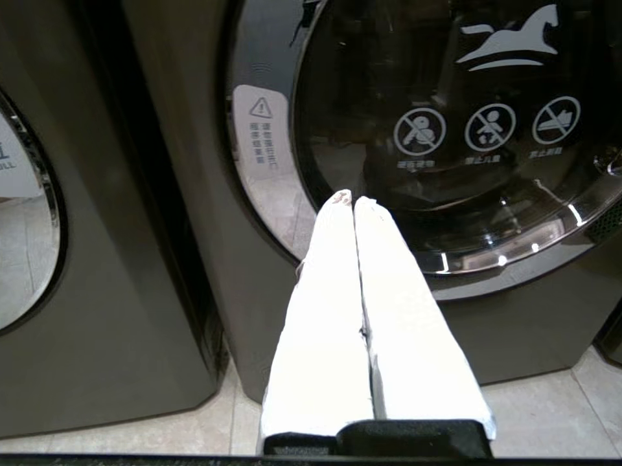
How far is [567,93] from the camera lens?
1.398 feet

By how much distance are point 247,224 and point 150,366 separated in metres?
0.34

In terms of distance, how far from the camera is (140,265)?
543mm

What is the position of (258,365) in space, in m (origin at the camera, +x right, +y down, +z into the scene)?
(-0.084, 0.215, 0.687)

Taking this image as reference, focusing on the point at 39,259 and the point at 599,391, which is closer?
the point at 39,259

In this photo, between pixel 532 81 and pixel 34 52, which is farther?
pixel 532 81

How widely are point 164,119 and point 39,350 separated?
16.53 inches

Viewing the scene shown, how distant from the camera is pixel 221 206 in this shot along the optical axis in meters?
0.47

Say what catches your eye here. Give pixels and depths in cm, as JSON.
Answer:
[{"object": "pale tiled floor", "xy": [611, 415], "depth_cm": 74.8}]

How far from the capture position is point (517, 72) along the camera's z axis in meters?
0.41

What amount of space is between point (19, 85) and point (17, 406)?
56.7 centimetres

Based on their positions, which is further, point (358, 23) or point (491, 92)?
point (491, 92)

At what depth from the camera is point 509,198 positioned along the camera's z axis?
0.51m

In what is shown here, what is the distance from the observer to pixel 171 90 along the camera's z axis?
39.0 centimetres

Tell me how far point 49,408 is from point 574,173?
86.2 centimetres

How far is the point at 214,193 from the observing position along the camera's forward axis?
0.46 metres

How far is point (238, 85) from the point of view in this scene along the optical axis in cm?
38.3

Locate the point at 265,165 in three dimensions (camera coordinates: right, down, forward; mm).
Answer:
(-46, -69, 429)
